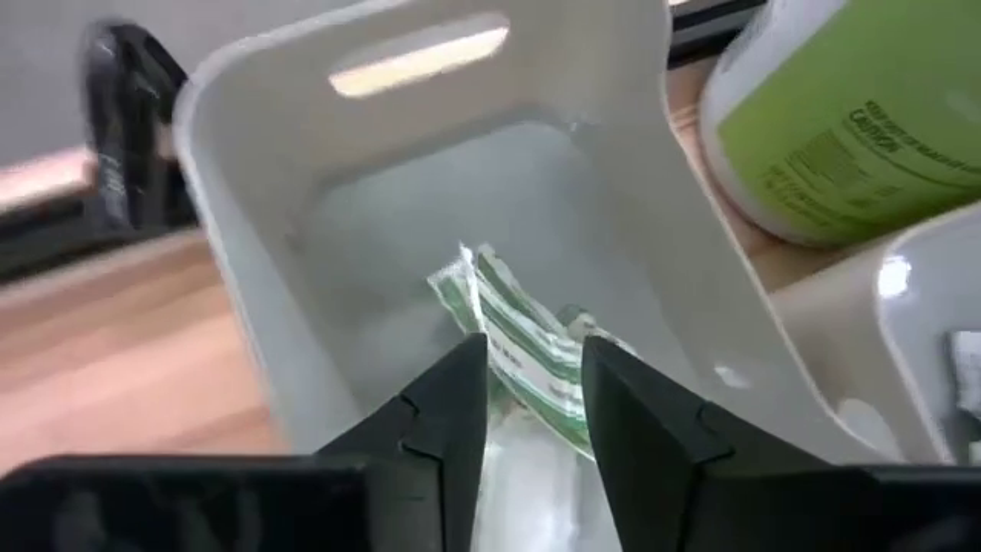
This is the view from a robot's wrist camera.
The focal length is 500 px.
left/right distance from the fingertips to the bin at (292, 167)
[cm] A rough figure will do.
8 centimeters to the left
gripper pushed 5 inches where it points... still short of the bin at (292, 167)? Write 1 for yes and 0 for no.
0
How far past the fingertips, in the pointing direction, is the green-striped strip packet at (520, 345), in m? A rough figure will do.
0.06 meters
